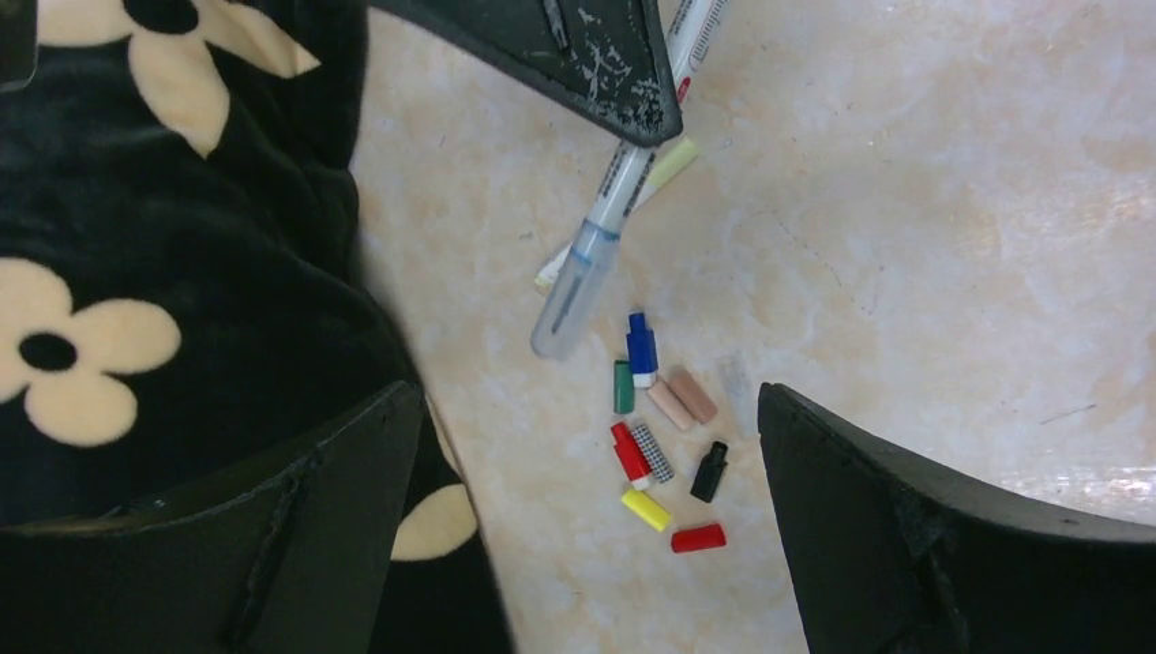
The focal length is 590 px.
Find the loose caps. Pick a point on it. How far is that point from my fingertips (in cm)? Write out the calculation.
Where the fingertips would meet: at (587, 403), depth ≈ 14.9 cm
Loose caps: at (653, 448), depth ≈ 34.1 cm
Ahead = object depth - fingertip depth = 34.1 - 14.9 = 19.2 cm
Right of the fingertips ≈ 3.8 cm
Down from the fingertips ≈ 5.1 cm
Straight-line distance = sqrt(ahead^2 + right^2 + down^2) = sqrt(19.2^2 + 3.8^2 + 5.1^2) = 20.2 cm
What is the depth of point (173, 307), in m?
0.324
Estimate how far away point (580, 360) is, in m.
0.363
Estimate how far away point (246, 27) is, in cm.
35.5
